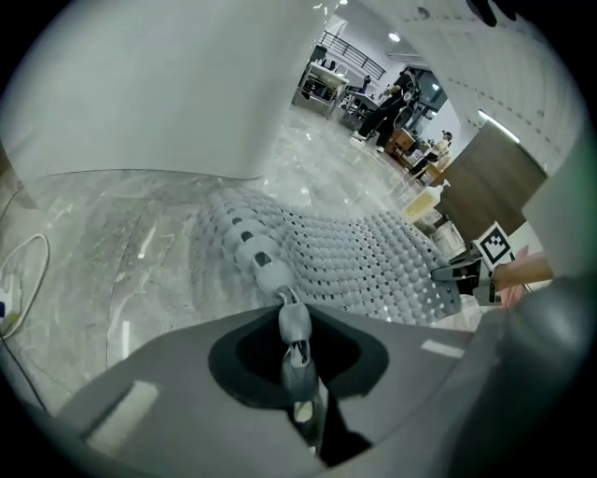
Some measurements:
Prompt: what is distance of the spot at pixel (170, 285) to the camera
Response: 17.0 cm

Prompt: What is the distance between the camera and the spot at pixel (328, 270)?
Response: 22.9 cm

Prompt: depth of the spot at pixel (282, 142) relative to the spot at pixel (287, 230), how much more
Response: 35.1 cm

